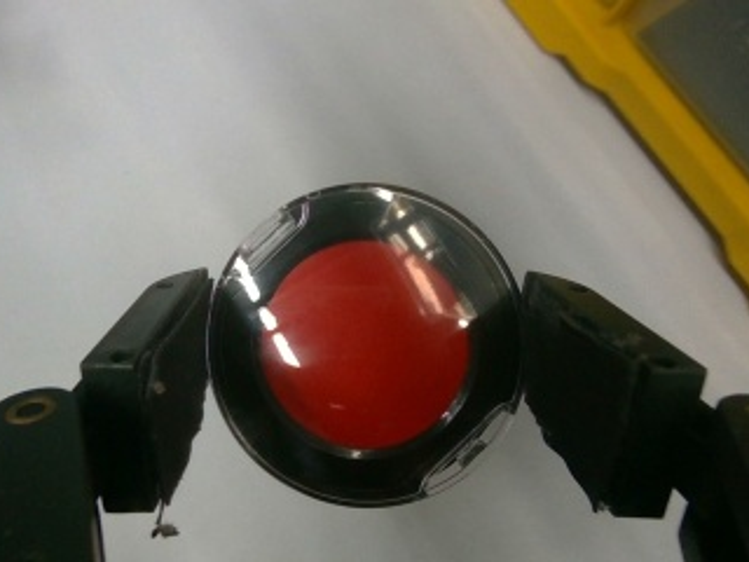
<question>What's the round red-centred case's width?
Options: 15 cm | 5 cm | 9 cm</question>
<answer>5 cm</answer>
